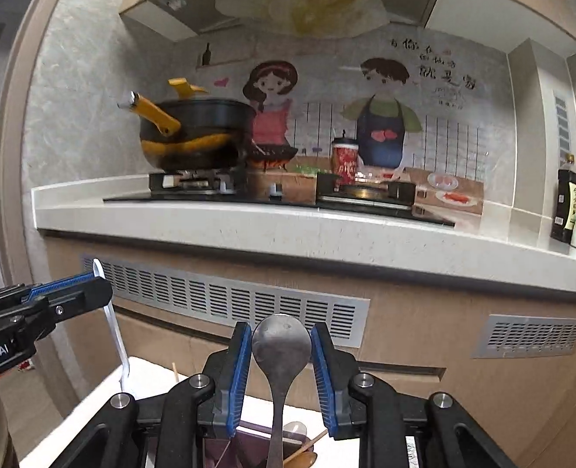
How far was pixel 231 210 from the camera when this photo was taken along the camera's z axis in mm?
328

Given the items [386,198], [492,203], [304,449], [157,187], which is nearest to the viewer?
[304,449]

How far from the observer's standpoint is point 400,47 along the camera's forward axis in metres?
0.700

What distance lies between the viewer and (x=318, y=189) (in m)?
0.523

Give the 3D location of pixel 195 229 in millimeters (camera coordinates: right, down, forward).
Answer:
(-124, -7, 346)

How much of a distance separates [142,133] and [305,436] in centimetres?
68.0

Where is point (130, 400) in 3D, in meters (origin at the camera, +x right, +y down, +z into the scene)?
(-0.049, 0.050, 0.060)

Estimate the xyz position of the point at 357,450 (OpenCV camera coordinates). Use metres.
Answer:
(0.108, 0.321, 0.294)

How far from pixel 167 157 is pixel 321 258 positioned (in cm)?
45.0

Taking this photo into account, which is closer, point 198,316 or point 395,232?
point 395,232

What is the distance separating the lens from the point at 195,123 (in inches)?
20.32

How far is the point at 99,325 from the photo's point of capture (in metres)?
0.488

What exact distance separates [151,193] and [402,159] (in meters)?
0.747

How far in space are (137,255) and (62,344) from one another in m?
0.512

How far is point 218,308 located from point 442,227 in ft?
1.101

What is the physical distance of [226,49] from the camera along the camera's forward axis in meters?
0.839

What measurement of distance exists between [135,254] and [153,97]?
0.775m

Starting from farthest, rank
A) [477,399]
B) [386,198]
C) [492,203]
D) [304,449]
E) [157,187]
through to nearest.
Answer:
[492,203] > [157,187] > [386,198] > [477,399] > [304,449]

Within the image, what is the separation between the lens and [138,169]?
85.8cm

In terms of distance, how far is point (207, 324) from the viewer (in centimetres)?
40.3

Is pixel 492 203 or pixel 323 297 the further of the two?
pixel 492 203

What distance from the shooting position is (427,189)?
78.3 cm

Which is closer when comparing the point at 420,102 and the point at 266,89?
the point at 420,102
